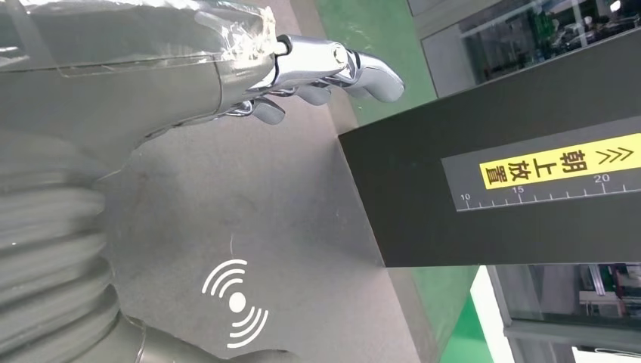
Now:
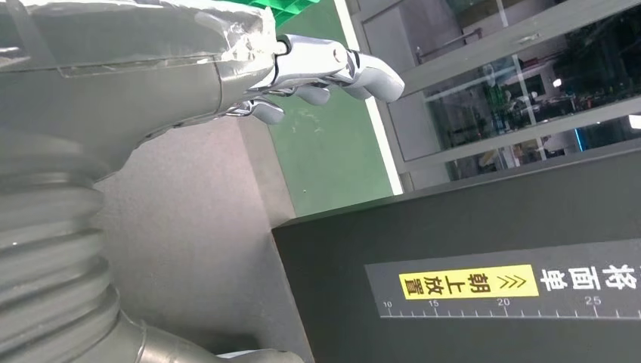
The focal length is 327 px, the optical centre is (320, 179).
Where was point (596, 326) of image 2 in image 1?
out of view
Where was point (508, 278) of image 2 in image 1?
[610, 152]
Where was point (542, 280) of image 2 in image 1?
out of view
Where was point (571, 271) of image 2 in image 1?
out of view
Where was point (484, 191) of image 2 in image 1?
[590, 57]
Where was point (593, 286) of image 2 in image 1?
out of view
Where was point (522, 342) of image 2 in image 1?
[620, 218]
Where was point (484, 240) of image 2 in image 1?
[583, 113]
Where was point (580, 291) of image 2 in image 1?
out of view
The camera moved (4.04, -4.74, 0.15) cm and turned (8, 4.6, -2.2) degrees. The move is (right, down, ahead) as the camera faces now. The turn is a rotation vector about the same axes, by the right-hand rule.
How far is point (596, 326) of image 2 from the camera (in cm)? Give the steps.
Same point in image 1: out of view, so can't triangulate
Depth by eye ≈ 19.4 cm
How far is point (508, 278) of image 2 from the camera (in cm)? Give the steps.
Same point in image 1: (610, 152)
Lens distortion: small
Corrected for the turn = (610, 152) rotated by (-8, -4.6, 2.2) degrees = (566, 208)
Parallax in y = 208 - 278 = -70 px
Pixels from centre = 208 - 179 = 29 px
Depth = (focal length × move down - pixels from centre × move ahead) / parallax = (327 × (-4.74) - 29 × 0.15) / (-70) = (-1549.98 - 4.35) / (-70) = -1554.33 / (-70) = 22.2 cm
